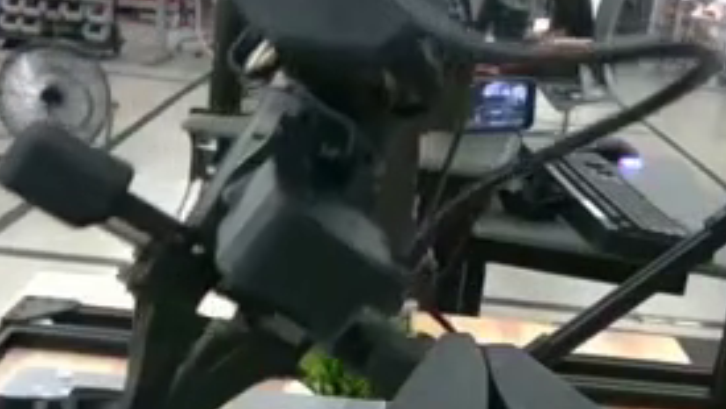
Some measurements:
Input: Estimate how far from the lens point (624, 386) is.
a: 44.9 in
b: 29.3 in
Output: b: 29.3 in
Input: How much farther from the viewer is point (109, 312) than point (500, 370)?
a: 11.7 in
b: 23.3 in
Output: b: 23.3 in
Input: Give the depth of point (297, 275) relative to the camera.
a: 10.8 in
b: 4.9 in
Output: a: 10.8 in
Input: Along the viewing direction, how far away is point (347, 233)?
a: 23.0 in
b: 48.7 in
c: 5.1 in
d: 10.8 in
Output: d: 10.8 in
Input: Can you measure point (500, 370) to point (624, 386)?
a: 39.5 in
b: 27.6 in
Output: b: 27.6 in
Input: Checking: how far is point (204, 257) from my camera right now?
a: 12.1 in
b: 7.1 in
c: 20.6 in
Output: a: 12.1 in
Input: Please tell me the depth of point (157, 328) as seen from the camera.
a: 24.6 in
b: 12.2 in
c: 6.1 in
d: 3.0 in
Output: b: 12.2 in
